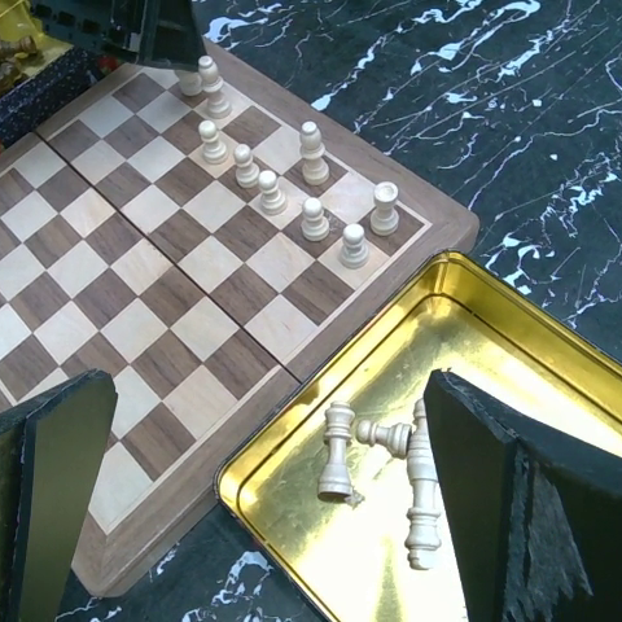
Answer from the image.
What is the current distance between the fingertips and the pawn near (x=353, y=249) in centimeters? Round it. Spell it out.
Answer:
eighteen centimetres
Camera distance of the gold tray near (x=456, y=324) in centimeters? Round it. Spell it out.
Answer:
thirty-two centimetres
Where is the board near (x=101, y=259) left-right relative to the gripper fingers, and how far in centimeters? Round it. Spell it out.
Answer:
eleven centimetres left
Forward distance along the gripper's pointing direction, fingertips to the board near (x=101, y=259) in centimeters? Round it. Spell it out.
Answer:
seventeen centimetres
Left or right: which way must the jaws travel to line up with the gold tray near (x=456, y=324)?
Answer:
right
